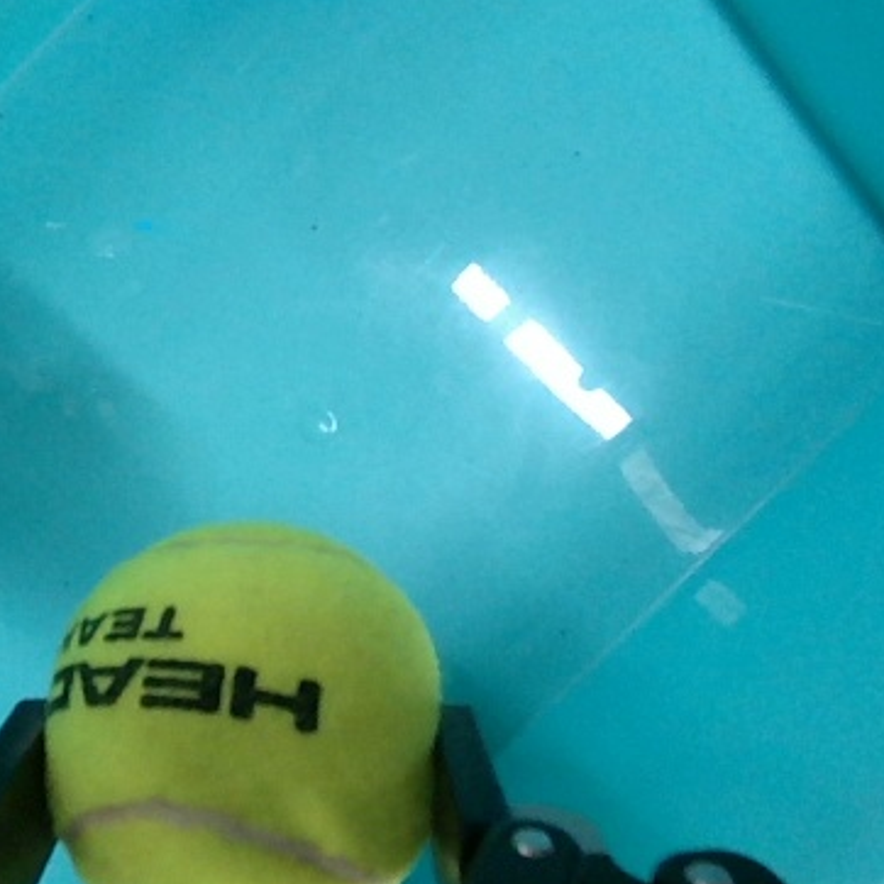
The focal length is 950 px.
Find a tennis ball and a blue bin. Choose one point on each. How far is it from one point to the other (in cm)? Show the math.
Tennis ball: pixel (245, 694), depth ≈ 12.5 cm
Blue bin: pixel (560, 213), depth ≈ 24.1 cm
Offset across the image ≈ 11.3 cm
Depth offset = 24.1 − 12.5 = 11.6 cm
Total distance = √(offset across the image² + depth offset²) = √(11.3² + 11.6²) = 16.2 cm
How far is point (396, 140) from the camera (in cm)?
23.0
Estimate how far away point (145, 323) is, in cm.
23.0
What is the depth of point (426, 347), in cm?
24.3
